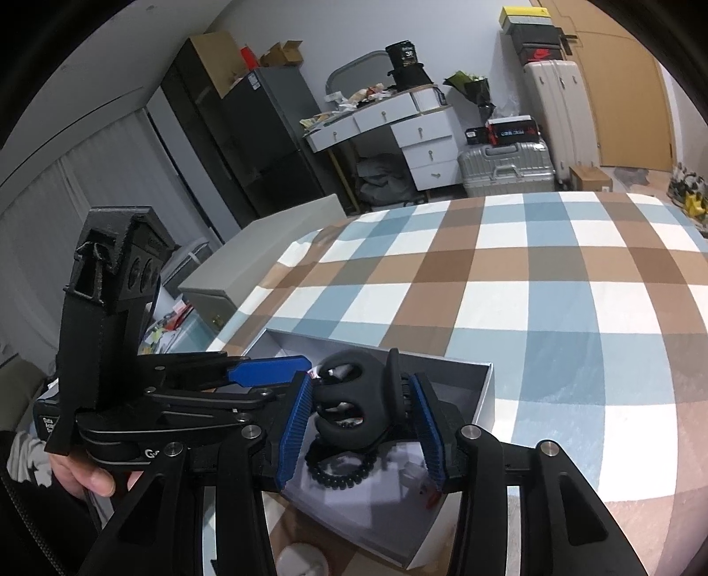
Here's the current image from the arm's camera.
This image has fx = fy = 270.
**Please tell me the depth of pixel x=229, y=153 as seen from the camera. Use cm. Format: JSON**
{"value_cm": 197}

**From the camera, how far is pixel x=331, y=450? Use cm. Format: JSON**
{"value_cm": 16}

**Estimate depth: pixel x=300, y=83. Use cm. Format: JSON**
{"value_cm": 158}

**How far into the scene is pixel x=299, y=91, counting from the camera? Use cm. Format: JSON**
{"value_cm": 159}

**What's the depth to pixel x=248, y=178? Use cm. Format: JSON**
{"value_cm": 211}

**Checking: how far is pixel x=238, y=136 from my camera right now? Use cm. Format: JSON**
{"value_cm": 175}

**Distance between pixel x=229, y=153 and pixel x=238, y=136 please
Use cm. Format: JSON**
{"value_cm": 28}

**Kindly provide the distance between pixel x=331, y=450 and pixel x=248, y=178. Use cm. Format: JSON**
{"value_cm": 252}

